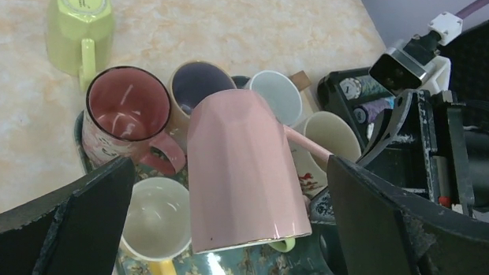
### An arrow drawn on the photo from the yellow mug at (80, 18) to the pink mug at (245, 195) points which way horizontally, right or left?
Right.

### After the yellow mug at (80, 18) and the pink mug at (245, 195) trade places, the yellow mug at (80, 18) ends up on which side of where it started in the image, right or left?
Right.

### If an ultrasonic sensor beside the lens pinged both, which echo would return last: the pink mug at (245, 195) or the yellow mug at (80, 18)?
The yellow mug.

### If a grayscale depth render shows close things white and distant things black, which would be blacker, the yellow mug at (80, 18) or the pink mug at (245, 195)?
The yellow mug.

